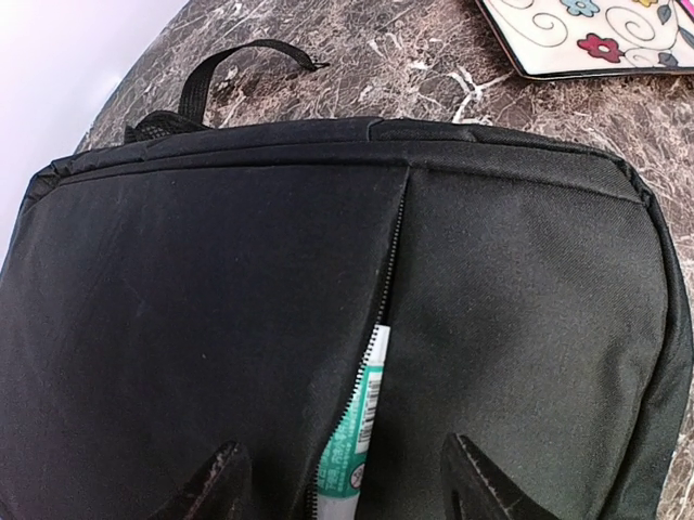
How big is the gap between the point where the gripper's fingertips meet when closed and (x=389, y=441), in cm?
3.0

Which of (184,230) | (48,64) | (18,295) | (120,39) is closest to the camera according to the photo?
(184,230)

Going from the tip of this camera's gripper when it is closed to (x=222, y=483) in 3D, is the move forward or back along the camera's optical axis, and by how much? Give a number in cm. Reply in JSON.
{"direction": "back", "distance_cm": 2.3}

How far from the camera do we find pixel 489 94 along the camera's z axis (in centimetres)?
22.5

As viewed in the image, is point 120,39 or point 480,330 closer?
point 480,330

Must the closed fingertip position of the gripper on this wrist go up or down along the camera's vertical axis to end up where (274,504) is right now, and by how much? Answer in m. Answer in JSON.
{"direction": "down", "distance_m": 0.022}

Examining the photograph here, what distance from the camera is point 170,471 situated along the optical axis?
0.113m

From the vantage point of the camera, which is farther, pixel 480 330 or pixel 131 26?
pixel 131 26

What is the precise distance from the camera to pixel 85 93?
34.6cm

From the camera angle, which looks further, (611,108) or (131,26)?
(131,26)

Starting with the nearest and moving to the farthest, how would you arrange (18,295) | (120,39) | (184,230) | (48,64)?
(184,230) < (18,295) < (48,64) < (120,39)

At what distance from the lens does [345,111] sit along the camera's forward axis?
25.2 centimetres

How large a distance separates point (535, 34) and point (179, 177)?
0.262 meters

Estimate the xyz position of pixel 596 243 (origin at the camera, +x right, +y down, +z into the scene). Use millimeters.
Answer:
(92, -6, 109)

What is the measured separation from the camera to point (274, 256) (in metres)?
0.127

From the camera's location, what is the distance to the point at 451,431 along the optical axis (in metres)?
0.114

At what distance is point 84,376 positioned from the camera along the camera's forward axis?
14.0 centimetres

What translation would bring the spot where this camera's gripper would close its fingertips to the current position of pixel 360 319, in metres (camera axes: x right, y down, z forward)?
(0.005, -0.036, 0.021)

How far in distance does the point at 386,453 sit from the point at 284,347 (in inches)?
2.02

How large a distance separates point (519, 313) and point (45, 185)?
0.995ft

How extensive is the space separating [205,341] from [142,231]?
66 millimetres

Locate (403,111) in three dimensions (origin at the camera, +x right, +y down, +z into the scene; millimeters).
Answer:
(46, -103, 240)

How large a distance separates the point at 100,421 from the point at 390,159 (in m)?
0.163

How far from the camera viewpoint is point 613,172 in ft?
0.359

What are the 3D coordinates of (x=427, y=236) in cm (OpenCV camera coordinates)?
(3.0, -0.8, 12.3)

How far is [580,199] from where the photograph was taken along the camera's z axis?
11.2 centimetres

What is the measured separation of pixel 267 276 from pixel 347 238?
1.19 inches
